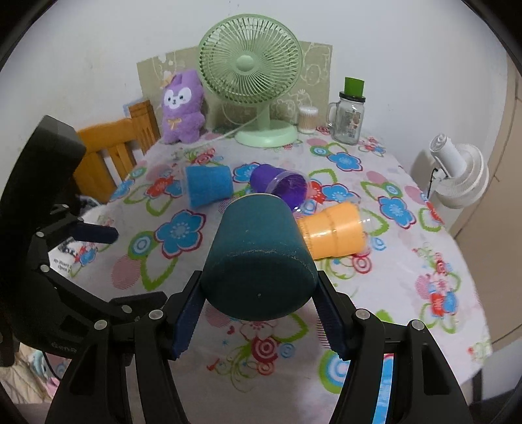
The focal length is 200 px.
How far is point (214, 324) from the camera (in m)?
0.197
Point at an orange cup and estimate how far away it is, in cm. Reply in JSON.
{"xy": [334, 233], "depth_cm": 21.1}
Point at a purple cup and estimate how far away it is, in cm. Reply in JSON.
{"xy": [292, 189], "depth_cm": 31.2}
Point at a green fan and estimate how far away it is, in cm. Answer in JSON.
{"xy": [251, 58], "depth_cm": 28.1}
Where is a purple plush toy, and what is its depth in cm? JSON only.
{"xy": [183, 119], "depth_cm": 47.3}
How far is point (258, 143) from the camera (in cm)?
47.2
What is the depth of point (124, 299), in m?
0.106
